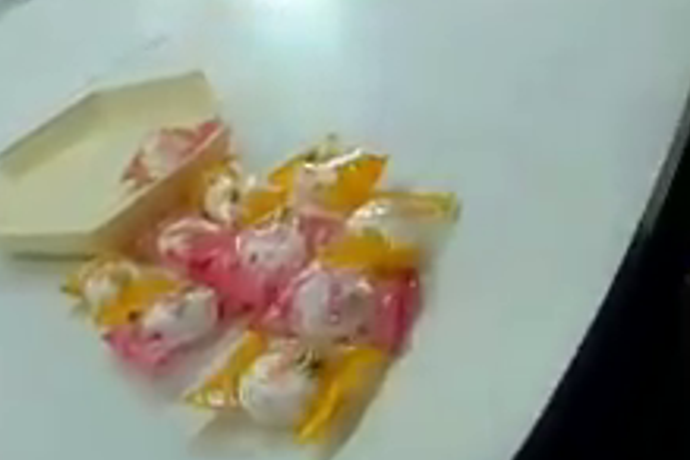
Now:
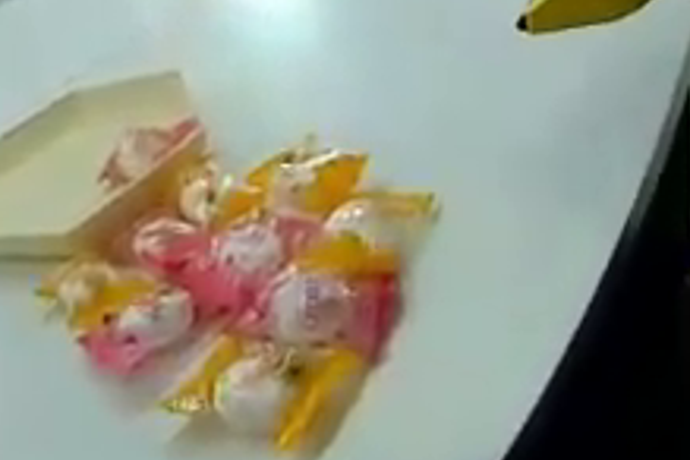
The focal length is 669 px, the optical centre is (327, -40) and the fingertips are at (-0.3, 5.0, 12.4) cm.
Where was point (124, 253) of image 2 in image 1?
[148, 252]
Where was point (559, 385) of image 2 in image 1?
[573, 382]
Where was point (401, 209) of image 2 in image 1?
[422, 208]
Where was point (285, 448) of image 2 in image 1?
[308, 441]
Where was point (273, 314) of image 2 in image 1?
[296, 310]
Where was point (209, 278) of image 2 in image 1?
[233, 276]
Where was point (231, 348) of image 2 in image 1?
[256, 343]
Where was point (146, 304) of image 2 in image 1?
[171, 301]
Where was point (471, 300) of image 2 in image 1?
[488, 297]
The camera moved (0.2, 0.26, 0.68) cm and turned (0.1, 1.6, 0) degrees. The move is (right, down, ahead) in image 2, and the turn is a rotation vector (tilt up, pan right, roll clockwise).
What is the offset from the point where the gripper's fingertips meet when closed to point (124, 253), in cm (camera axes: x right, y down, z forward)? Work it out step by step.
Match in image 1: (148, 252)
Lens distortion: too large to triangulate
Estimated depth ≈ 32.6 cm
Right of the camera ≈ -11.0 cm
Down from the camera ≈ 15.9 cm
From the fingertips = (right, down, depth) - fingertips = (-11.0, 15.9, 32.6) - (-0.3, 5.0, 12.4) = (-10.7, 10.9, 20.2) cm
If I closed now, would that point be between the fingertips? no
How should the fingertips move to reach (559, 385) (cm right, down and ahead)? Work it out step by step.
Match in image 1: (573, 382)
Lens distortion: too large to triangulate
Estimated depth ≈ 19.8 cm
Right of the camera ≈ 8.5 cm
Down from the camera ≈ 15.6 cm
From the fingertips = (right, down, depth) - fingertips = (8.5, 15.6, 19.8) - (-0.3, 5.0, 12.4) = (8.8, 10.6, 7.4) cm
If I closed now, would that point be between the fingertips? no
